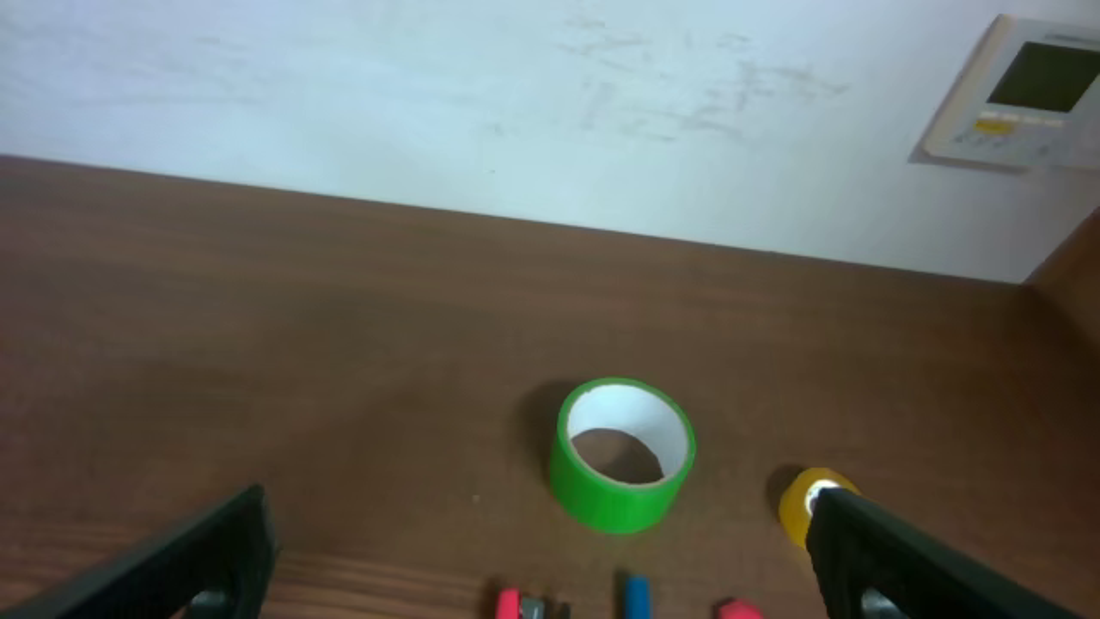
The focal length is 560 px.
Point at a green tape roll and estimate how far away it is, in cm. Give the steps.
Location: (621, 404)
Edges: (584, 521), (651, 387)
Size in the image = √((651 - 584)² + (521 - 387)²) = 150 px
Physical size ≈ 9.8 cm
Depth = focal length · physical size / size in the image = 560 · 9.8 / 150 = 36.6 cm
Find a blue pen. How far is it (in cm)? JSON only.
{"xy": [636, 583], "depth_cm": 31.9}
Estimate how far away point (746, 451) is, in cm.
41.8
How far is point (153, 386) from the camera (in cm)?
39.4
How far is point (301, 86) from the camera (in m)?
0.54
